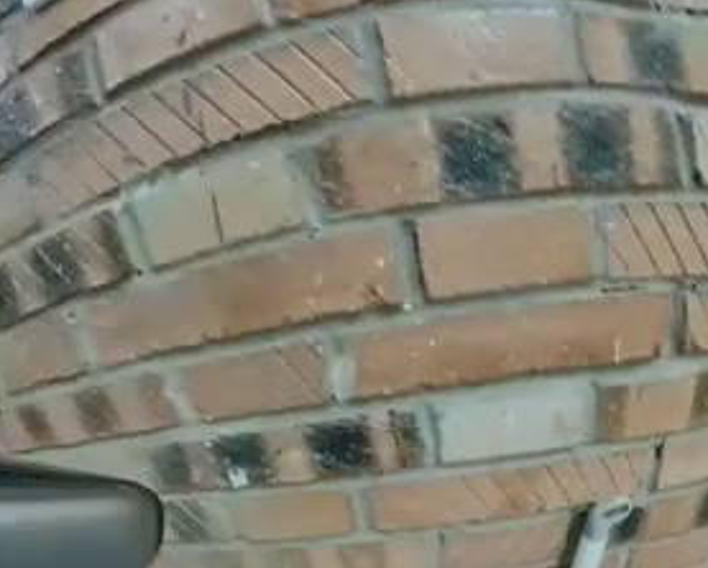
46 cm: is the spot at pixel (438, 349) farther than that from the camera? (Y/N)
N.
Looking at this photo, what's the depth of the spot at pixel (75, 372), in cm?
26.9 cm.
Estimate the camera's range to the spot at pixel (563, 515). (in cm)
25.7 cm.
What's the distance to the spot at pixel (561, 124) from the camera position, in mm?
229 mm.
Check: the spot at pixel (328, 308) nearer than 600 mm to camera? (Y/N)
Y.
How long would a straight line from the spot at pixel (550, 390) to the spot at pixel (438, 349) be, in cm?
8.7 cm.
